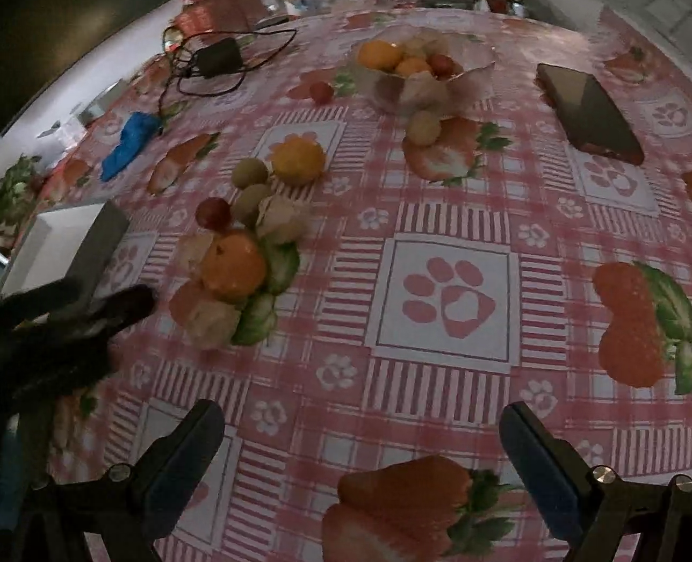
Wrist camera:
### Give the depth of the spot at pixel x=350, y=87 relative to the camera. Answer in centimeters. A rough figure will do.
About 29 cm

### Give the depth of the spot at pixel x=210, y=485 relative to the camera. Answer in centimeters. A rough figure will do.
About 13 cm

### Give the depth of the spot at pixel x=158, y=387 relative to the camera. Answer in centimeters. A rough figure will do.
About 17 cm

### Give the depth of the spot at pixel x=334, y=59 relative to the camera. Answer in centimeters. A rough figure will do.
About 33 cm

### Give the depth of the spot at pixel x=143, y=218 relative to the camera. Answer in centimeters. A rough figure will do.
About 25 cm

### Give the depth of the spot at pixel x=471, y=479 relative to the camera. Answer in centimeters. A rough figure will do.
About 11 cm

